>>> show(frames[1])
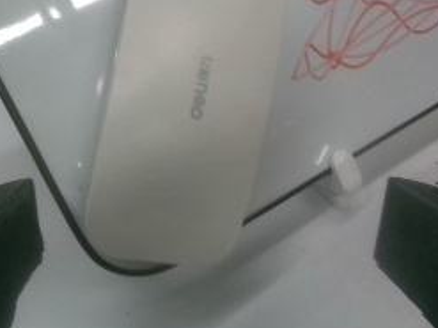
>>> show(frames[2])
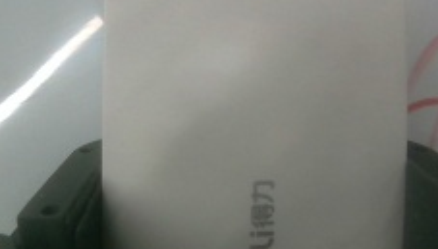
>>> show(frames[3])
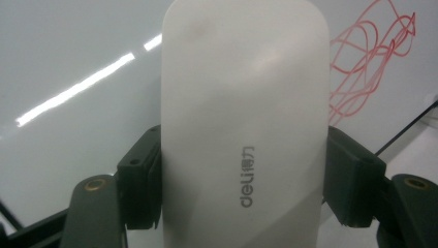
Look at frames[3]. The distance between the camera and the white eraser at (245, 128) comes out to 8.1cm.
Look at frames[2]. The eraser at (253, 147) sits 7.8cm from the camera.
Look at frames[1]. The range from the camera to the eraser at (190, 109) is 13.5cm.
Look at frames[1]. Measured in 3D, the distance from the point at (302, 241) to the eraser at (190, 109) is 10.6cm.
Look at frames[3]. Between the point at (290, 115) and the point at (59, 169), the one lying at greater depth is the point at (59, 169).
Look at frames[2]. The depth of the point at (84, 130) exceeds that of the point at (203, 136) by 5.2cm.
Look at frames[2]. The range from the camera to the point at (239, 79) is 7.9cm.
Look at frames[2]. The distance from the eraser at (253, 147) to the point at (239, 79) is 1.3cm.
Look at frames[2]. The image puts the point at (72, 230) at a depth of 6.7cm.
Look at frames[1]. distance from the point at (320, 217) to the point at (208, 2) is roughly 13.0cm
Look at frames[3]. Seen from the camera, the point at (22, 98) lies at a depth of 11.0cm.
